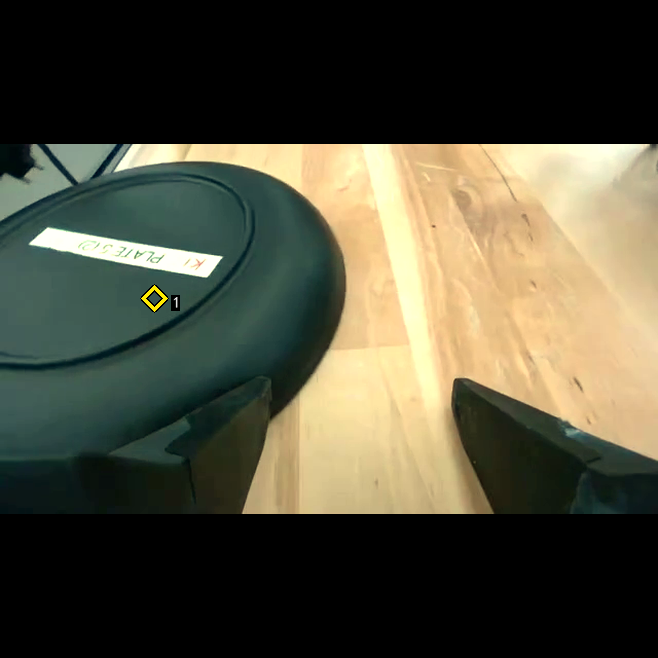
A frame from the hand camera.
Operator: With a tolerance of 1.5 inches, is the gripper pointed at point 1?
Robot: no
